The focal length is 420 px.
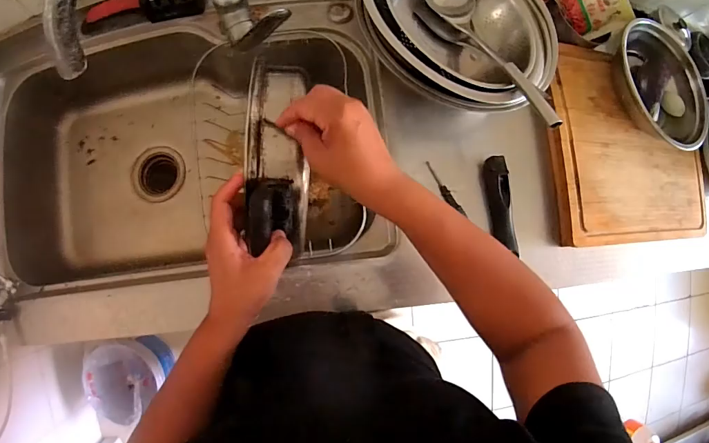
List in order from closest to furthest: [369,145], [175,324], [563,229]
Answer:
[369,145], [175,324], [563,229]

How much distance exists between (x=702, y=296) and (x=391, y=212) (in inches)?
92.16

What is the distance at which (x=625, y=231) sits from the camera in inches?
24.24

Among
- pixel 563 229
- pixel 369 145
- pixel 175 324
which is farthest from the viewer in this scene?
pixel 563 229

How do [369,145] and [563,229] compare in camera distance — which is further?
[563,229]

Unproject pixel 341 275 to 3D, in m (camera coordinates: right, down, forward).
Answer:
(-0.018, 0.074, 0.578)

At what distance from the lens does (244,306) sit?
0.352 meters

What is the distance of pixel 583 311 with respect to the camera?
60.38 inches

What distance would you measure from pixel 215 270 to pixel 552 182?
531 millimetres

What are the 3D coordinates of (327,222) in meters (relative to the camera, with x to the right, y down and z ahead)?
(-0.040, 0.001, 0.642)

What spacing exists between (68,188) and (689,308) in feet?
8.465

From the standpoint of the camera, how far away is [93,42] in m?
0.530

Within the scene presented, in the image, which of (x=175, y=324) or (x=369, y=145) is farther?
(x=175, y=324)

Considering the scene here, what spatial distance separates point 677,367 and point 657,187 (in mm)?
1698

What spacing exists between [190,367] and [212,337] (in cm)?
3.5

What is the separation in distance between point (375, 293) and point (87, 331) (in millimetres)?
440

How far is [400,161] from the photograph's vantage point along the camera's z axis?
1.965 feet

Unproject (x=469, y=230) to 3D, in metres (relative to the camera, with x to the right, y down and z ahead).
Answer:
(0.096, 0.006, 0.347)

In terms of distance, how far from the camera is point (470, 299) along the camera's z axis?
1.158ft

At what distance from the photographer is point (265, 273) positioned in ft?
1.177

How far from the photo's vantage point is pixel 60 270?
67.5cm

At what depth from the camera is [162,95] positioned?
0.792 m
